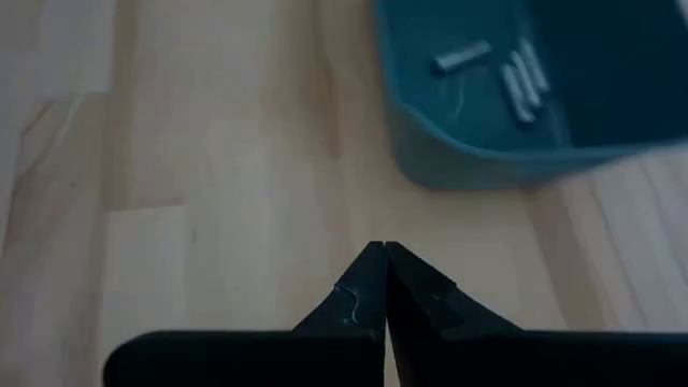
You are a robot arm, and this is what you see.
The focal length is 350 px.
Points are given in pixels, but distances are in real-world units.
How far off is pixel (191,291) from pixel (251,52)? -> Roughly 155 mm.
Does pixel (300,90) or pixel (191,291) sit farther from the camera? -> Pixel (300,90).
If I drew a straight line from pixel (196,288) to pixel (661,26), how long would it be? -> Roughly 271 mm.
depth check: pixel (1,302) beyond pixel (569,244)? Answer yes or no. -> No.
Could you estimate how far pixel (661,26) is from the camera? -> Roughly 173 mm.
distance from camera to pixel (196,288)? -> Roughly 184 mm.
